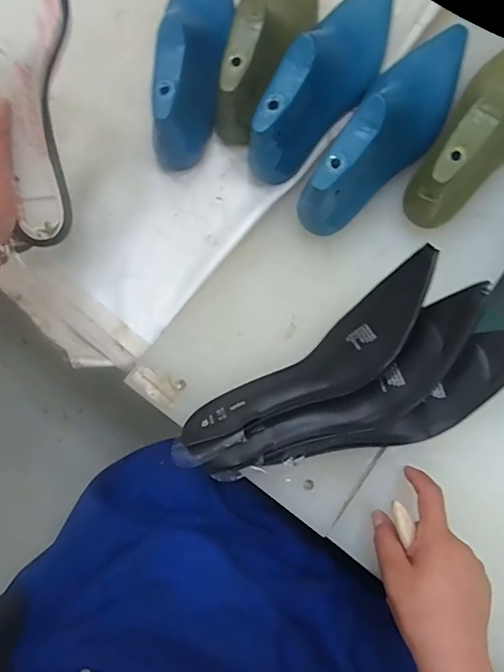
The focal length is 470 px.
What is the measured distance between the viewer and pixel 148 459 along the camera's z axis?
0.552 m

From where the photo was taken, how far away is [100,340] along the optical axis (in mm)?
477

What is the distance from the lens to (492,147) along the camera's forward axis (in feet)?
1.495

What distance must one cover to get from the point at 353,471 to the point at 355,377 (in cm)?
9.5

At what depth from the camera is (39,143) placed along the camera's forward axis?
16.11 inches

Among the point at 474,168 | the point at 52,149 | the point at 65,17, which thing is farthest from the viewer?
the point at 474,168

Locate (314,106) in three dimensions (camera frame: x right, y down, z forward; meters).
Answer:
(0.065, -0.237, 0.485)

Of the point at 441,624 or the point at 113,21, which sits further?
the point at 113,21

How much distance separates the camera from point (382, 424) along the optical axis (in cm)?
41.1

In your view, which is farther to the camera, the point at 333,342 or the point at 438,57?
the point at 438,57

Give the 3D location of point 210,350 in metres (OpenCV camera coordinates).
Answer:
(-0.043, 0.015, 0.480)

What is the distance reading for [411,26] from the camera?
56.6 centimetres

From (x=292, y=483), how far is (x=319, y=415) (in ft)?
0.246

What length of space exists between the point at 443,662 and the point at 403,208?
40.8 centimetres

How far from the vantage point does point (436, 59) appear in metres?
0.529

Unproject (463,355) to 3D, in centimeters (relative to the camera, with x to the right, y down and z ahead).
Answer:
(19.5, 1.8, 42.9)

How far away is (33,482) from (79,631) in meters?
1.078

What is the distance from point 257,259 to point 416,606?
0.341 m

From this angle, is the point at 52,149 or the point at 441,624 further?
the point at 52,149

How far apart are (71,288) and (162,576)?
29.1 cm

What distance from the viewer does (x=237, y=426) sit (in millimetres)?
413

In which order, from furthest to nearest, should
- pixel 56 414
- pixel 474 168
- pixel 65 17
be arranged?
pixel 56 414 > pixel 474 168 > pixel 65 17

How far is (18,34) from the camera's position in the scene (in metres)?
0.362
